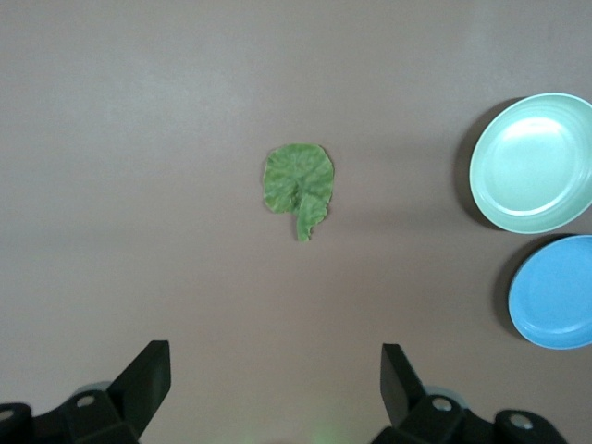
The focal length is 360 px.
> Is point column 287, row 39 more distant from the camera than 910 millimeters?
No.
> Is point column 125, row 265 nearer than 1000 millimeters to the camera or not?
Yes.
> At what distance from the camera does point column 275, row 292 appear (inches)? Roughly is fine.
23 inches.
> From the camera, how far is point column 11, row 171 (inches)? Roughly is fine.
21 inches.
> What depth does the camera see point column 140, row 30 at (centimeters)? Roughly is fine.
48 centimeters.
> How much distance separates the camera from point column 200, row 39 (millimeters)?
486 millimeters.
